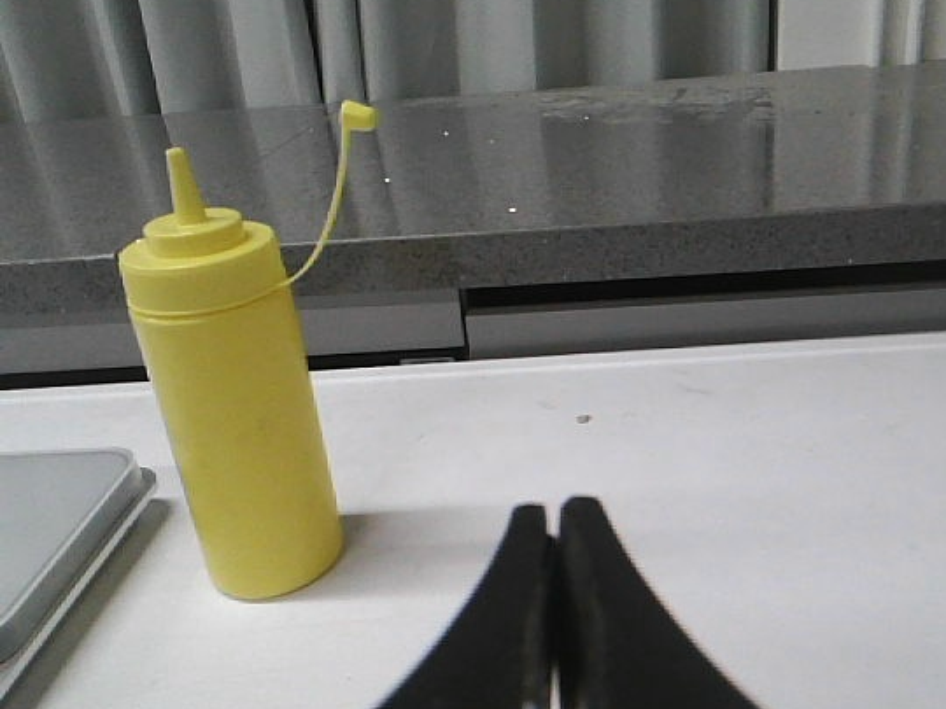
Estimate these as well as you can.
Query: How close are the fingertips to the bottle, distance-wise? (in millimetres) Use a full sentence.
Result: The bottle lies roughly 263 mm from the fingertips.
